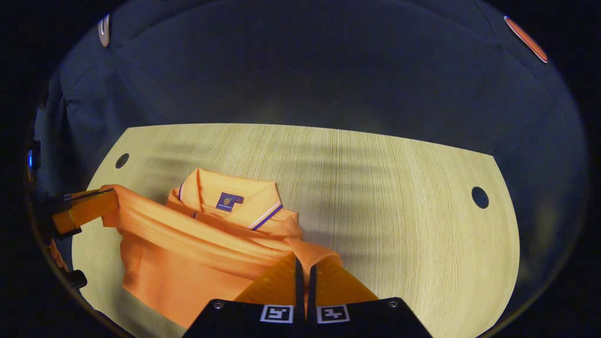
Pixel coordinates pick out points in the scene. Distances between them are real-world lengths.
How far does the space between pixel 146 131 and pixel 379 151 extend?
0.618m

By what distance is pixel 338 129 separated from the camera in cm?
37.6

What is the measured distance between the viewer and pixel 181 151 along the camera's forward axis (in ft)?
1.175

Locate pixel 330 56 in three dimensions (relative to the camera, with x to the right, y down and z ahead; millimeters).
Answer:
(42, -182, 224)

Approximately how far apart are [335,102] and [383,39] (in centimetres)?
15.2

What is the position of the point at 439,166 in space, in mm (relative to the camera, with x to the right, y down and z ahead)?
(279, -9, 307)

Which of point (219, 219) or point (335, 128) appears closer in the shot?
point (219, 219)

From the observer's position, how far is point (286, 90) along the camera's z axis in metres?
0.297

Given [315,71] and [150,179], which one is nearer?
[315,71]

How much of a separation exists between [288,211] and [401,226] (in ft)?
0.546

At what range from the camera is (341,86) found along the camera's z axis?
27.2cm

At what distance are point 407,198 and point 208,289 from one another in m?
0.328

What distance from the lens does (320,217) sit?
25.5cm

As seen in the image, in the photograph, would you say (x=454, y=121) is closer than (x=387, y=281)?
No

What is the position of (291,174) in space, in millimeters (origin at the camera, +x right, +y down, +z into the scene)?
(-14, 10, 308)

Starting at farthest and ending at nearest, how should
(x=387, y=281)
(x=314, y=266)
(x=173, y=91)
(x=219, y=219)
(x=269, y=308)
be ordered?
(x=173, y=91)
(x=219, y=219)
(x=387, y=281)
(x=314, y=266)
(x=269, y=308)

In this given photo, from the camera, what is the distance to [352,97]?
0.950 ft

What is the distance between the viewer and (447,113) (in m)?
0.258

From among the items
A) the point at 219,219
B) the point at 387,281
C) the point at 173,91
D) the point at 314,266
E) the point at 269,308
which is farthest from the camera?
the point at 173,91

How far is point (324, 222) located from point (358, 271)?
9.1cm

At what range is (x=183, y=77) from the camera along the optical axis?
272mm

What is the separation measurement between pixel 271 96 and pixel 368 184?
0.239 metres

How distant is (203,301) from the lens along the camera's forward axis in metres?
0.161
